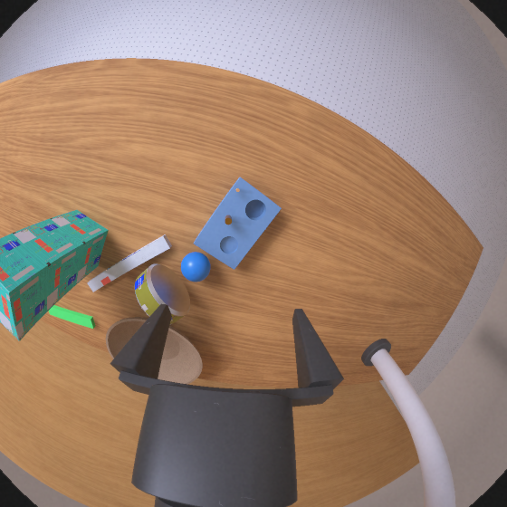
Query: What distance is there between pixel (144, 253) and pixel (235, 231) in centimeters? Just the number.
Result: 14.3
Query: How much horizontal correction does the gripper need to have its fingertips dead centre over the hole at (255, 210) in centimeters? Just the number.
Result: 5.8
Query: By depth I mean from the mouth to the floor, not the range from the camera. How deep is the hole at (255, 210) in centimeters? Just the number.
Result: 1.7
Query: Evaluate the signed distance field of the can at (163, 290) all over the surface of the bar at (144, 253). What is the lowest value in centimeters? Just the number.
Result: 1.3
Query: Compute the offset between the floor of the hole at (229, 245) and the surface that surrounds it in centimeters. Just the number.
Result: 0.6
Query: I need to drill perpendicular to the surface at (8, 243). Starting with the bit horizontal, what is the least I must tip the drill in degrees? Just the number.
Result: 0
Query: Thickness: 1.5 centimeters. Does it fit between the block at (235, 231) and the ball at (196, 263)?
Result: No.
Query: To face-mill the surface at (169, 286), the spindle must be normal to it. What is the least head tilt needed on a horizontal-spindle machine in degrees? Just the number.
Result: 0
